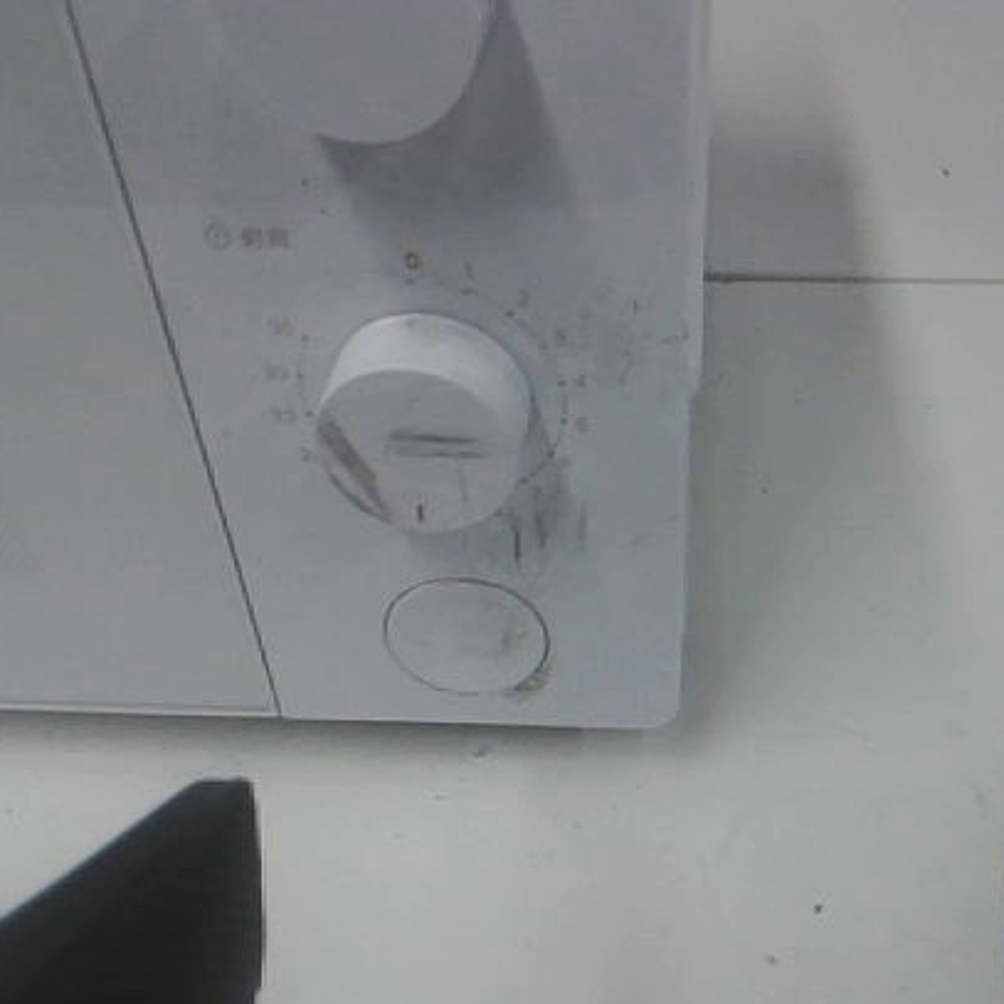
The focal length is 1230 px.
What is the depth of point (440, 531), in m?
0.25
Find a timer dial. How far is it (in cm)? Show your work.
Location: (427, 420)
Edge pixels: (424, 314), (424, 531)
Size in pixels = 531 - 314 = 217 px
Physical size ≈ 4.0 cm
Distance from the camera = focal length × physical size / size in pixels = 1230 × 4.0 / 217 = 22.7 cm
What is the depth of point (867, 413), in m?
0.43
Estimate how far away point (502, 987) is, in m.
0.26
